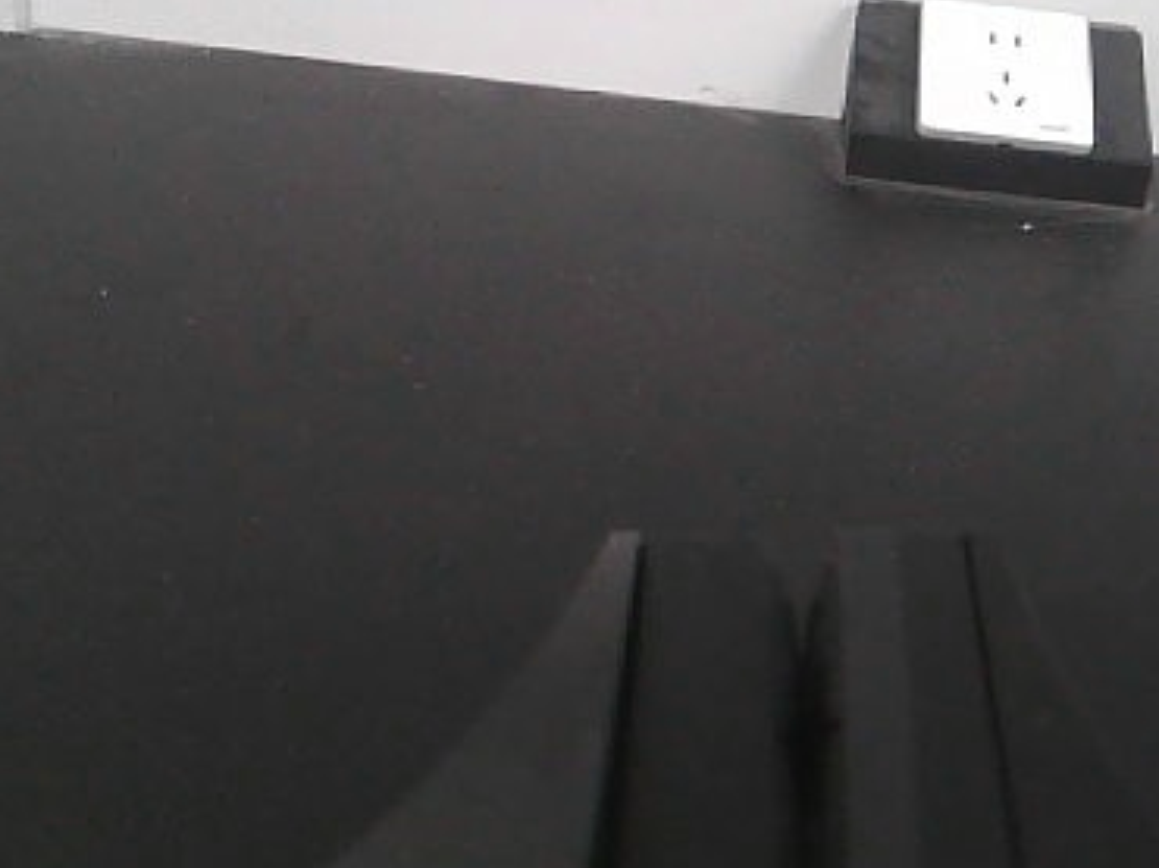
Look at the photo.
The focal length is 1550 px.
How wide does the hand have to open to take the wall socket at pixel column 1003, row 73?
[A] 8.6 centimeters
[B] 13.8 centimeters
[A]

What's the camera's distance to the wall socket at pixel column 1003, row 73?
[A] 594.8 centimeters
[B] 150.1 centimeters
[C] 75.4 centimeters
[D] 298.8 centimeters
[C]

